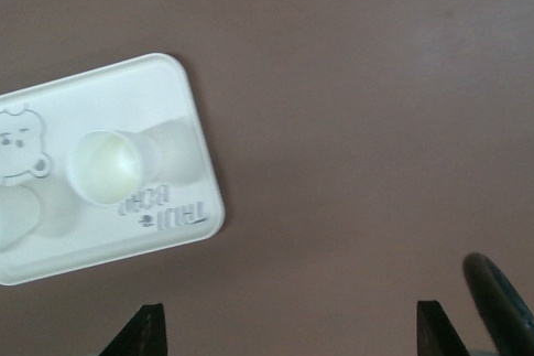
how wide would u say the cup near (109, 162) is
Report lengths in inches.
3.6 inches.

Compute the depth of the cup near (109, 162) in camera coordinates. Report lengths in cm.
46.4 centimetres.

